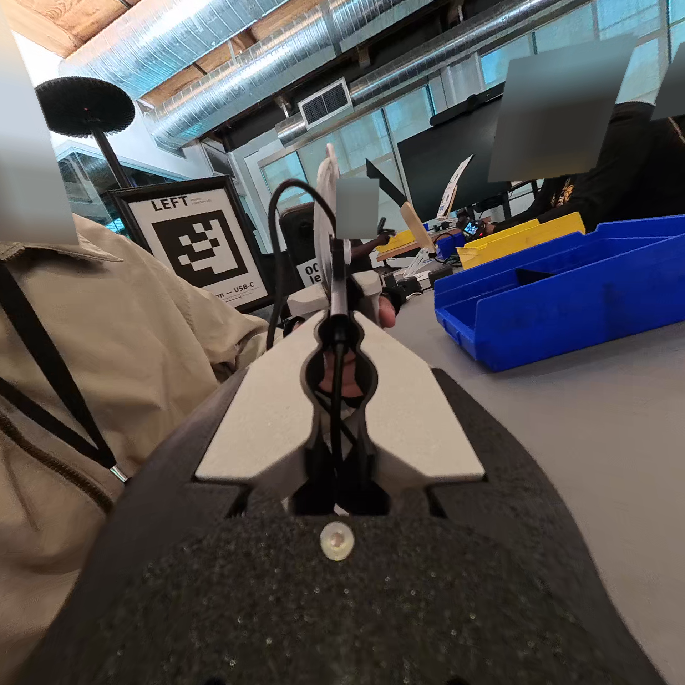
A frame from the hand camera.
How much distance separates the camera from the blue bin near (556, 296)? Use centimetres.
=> approximately 32.2 cm
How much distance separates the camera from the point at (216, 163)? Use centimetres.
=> approximately 423.4 cm
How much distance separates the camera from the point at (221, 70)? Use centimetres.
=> approximately 283.4 cm
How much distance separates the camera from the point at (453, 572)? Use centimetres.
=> approximately 4.6 cm
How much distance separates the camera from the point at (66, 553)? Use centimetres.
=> approximately 20.9 cm
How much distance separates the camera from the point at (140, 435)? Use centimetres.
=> approximately 28.8 cm
